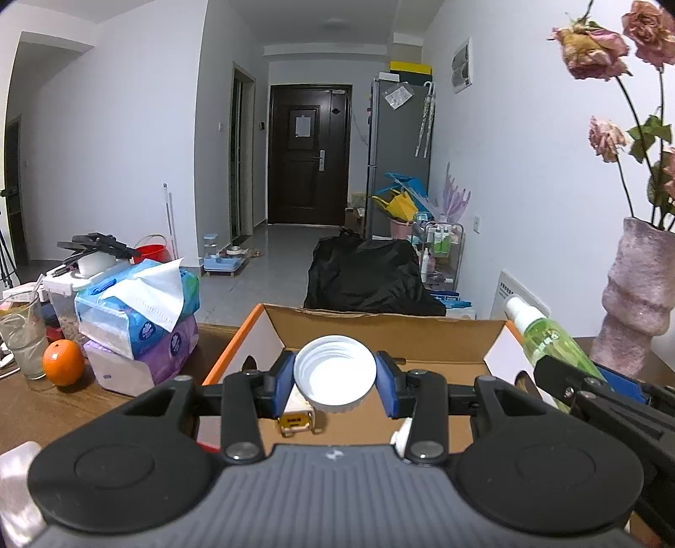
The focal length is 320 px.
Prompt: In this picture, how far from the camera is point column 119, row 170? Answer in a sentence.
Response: Its depth is about 2.2 m.

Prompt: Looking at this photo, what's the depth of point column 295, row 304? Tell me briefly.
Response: Looks like 2.2 m.

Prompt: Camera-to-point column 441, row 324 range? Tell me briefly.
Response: About 0.4 m from the camera.

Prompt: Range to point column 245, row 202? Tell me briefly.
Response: Depth: 3.7 m.

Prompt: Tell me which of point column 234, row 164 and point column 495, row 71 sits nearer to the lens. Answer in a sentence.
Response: That would be point column 495, row 71.

